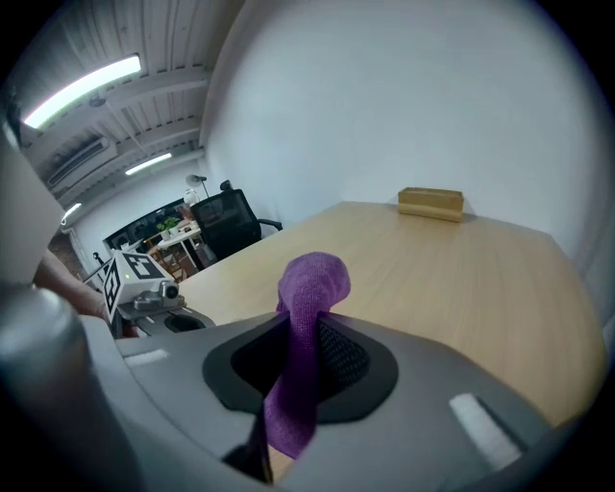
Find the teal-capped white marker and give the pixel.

No teal-capped white marker visible

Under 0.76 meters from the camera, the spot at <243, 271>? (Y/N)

Y

